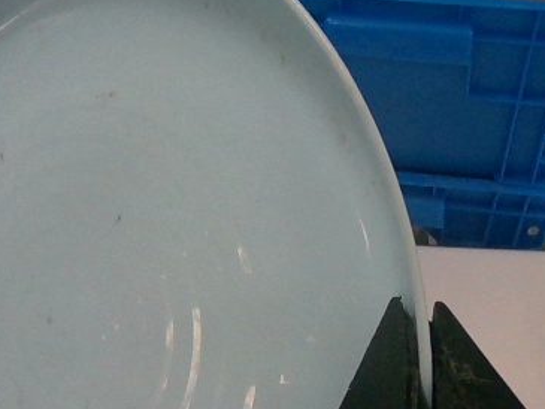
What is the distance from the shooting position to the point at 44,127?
14.8 centimetres

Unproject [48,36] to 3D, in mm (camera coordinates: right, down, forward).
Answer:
(-52, -39, 148)

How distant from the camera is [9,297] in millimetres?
150

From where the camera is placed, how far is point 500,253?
1.594 ft

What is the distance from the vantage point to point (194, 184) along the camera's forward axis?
127 millimetres

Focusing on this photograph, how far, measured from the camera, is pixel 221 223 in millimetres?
124

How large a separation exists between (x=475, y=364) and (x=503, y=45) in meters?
0.377

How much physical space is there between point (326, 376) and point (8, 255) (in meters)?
0.085

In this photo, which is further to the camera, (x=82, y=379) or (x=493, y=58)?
(x=493, y=58)

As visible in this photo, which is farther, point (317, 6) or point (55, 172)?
point (317, 6)

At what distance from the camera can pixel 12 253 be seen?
0.151m

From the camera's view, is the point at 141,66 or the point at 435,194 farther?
the point at 435,194

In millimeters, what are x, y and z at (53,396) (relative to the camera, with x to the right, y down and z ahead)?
(-48, 42, 142)

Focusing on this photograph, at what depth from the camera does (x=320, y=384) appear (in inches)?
4.30

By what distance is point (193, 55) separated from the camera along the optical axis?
12.7 centimetres

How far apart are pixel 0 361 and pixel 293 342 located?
0.248ft

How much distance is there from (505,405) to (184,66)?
9.1 centimetres
